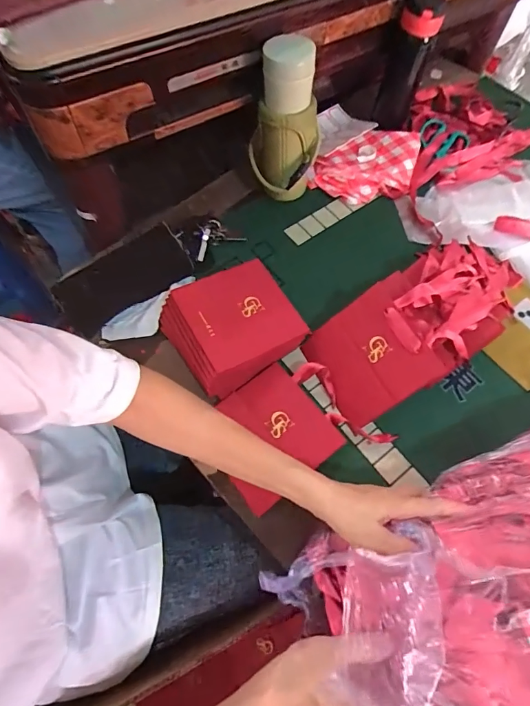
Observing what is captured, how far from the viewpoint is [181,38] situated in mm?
487

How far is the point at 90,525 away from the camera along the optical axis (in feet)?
1.645

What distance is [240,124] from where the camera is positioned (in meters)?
0.616

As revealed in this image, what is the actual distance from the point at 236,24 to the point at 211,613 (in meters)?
0.759

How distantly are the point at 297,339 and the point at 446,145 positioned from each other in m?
0.488

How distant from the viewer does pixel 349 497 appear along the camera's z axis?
39.2cm

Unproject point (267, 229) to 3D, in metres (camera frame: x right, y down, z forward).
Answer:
(0.004, -0.200, 0.665)

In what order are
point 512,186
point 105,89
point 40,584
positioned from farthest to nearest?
point 512,186
point 105,89
point 40,584

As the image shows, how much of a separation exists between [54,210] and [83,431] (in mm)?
426

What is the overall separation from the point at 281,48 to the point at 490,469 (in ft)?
1.818

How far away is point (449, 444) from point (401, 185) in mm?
434

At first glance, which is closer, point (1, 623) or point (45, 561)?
point (1, 623)

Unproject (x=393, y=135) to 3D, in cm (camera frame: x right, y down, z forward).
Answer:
(22.4, -37.8, 71.7)

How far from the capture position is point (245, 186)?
28.20 inches

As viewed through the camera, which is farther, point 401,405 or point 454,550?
point 401,405

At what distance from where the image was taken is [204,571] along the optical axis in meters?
0.525

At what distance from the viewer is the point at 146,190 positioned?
27.10 inches

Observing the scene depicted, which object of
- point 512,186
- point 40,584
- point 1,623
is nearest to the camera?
point 1,623

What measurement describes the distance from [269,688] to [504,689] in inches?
7.61

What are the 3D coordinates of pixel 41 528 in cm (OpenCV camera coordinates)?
(-23.0, 18.1, 42.3)

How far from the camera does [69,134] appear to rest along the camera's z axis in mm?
499

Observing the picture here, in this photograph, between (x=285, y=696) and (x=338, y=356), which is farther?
(x=338, y=356)

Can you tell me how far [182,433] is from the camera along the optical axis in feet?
1.313
